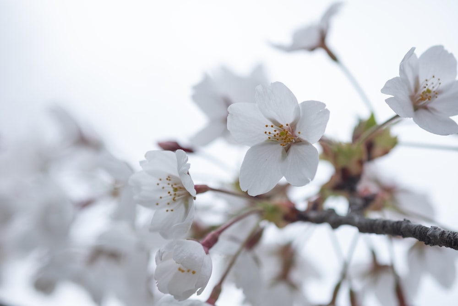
Can you estimate how long the flower petal @ column 261, row 168 is? Approximately 1.8 cm
Hey, how wide's the flower petal @ column 261, row 168? Approximately 1.2 cm
width of the flower stem @ column 222, row 228? Approximately 0.2 cm
How much distance lies between the flower petal @ column 261, row 168 and the flower stem @ column 222, row 228, point to point? Approximately 3.1 cm
